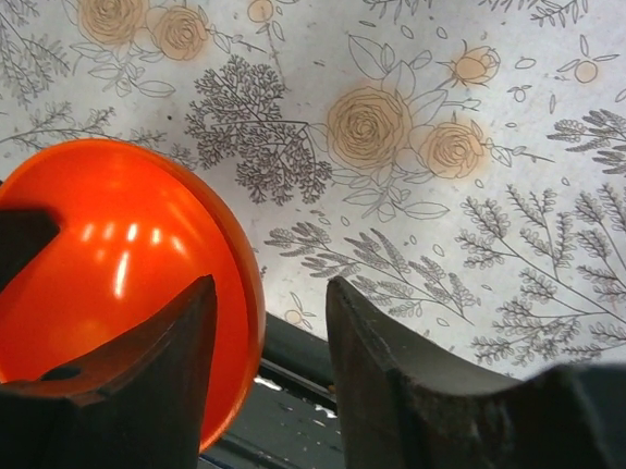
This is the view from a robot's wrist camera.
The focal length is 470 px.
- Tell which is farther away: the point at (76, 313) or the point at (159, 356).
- The point at (76, 313).
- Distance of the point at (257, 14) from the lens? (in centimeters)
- 22.7 cm.
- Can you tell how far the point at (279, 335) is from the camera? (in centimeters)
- 25.6 cm.
